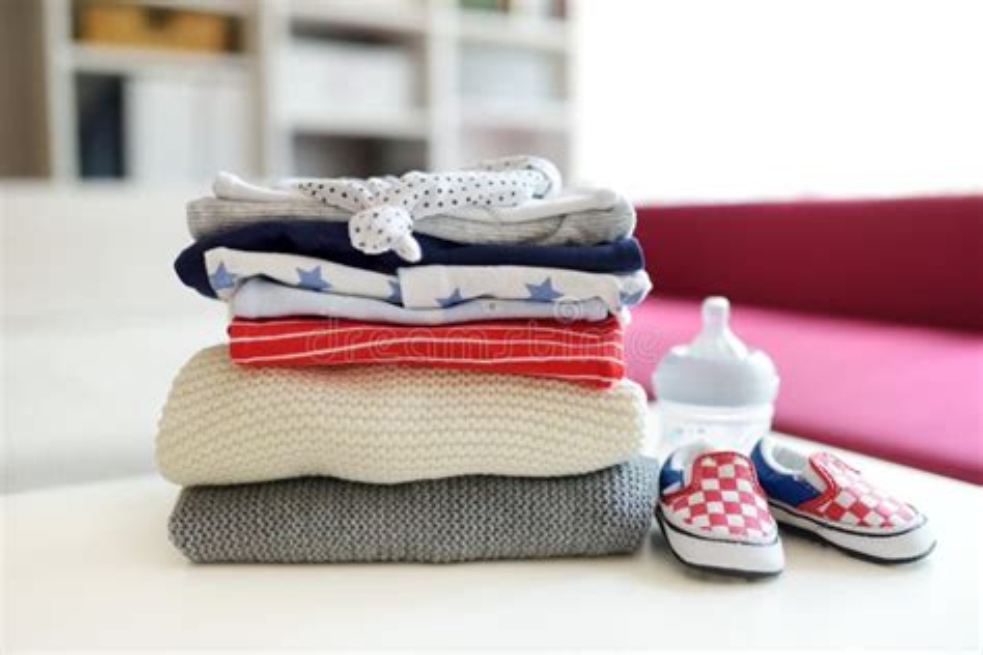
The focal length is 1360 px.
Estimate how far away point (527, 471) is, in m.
0.688
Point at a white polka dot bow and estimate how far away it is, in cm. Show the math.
Position in the image: (430, 197)
Edges: (297, 189), (558, 175)
Size in pixels = √((558 − 297)² + (189 − 175)²) = 261 px
Real size ≈ 13.3 cm
Distance = focal length × real size / size in pixels = 1360 × 13.3 / 261 = 69.3 cm
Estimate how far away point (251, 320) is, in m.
0.681
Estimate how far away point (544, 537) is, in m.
0.683
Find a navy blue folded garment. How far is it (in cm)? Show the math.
Position in the image: (390, 262)
Edges: (187, 249), (643, 262)
Size in pixels = √((643 − 187)² + (262 − 249)²) = 456 px
Real size ≈ 23.0 cm
Distance = focal length × real size / size in pixels = 1360 × 23.0 / 456 = 68.6 cm
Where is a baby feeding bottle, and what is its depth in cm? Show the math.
Position in the image: (716, 386)
Edges: (712, 442), (720, 299)
Size in pixels = √((720 − 712)² + (442 − 299)²) = 143 px
Real size ≈ 8.7 cm
Distance = focal length × real size / size in pixels = 1360 × 8.7 / 143 = 82.7 cm
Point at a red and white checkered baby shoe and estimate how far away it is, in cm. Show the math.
Position in the image: (838, 504)
Edges: (751, 457), (930, 552)
Size in pixels = √((930 − 751)² + (552 − 457)²) = 203 px
Real size ≈ 10.2 cm
Distance = focal length × real size / size in pixels = 1360 × 10.2 / 203 = 68.3 cm
